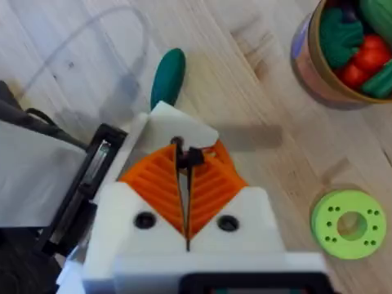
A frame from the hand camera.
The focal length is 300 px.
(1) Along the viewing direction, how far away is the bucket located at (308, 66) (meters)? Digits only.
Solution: 0.337
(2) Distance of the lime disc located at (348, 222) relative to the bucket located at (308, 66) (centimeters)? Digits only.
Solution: 21.4
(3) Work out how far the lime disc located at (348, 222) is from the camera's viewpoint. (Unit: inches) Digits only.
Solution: 15.9
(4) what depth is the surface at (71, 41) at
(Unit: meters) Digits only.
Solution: 0.385
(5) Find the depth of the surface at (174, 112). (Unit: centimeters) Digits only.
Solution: 21.9
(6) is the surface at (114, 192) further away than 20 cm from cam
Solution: no
